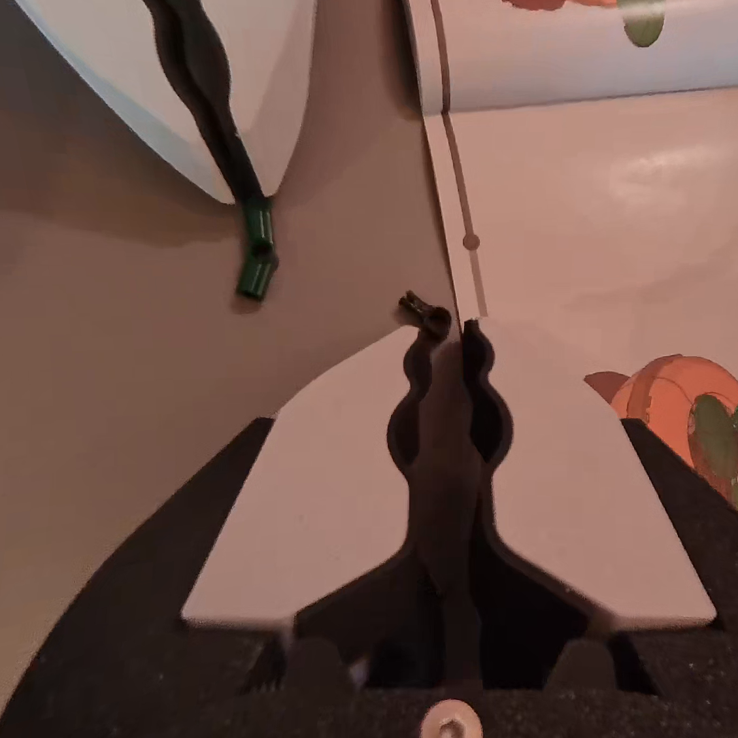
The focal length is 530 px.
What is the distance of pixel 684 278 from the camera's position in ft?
0.474

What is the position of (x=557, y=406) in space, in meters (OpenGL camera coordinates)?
(0.035, -0.007, -0.092)

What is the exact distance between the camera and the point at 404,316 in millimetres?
149

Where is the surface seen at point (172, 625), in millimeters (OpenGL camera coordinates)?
(-22, -30, -67)

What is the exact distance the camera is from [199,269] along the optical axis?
6.16 inches

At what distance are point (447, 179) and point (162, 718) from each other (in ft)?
0.466

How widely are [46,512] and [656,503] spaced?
0.141m

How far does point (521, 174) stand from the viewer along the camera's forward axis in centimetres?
15.5

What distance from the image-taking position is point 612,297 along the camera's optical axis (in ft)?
0.477

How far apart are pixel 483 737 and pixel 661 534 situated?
1.48 inches

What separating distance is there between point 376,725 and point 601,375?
11.6 cm

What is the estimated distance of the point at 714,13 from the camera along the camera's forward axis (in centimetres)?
14.9

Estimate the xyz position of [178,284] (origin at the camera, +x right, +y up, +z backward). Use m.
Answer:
(-0.050, 0.023, -0.156)

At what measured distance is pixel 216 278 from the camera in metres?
0.156

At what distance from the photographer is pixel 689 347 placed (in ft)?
0.460

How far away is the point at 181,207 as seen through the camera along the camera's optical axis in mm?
161

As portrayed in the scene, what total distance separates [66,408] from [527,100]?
15.8cm
